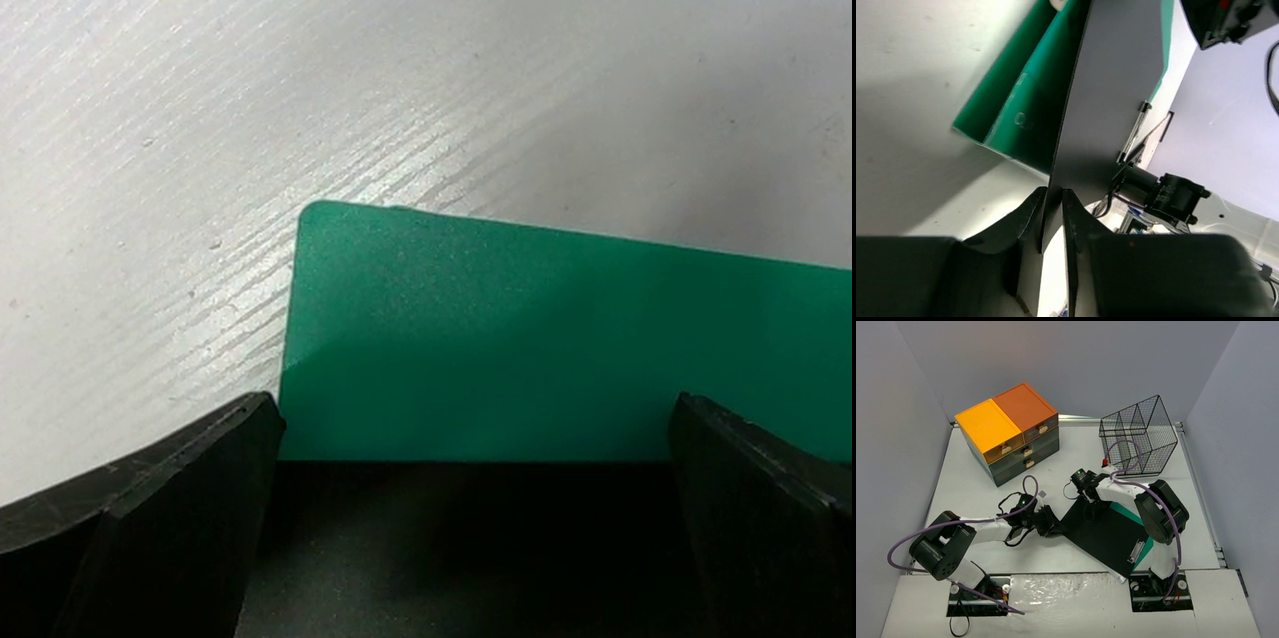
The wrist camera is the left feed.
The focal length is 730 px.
Looking at this photo, is the point at <74, 543> or the point at <435, 211> farther from where the picture was taken?
the point at <435, 211>
Say how far the green folder at <627, 353> is from the black board at <477, 605>. Report lengths in centimetres.
roughly 6.2 cm
the depth at the black board at <477, 605> in centimetres?
roughly 15.3 cm
What's the spatial distance between the point at <74, 543> and the point at <243, 343> in centimetres?
roughly 7.9 cm
camera to the green folder at <627, 353> distance pls
Report lengths in centimetres.
roughly 14.4 cm
Range to the point at <243, 343> in centimetres?
roughly 15.7 cm
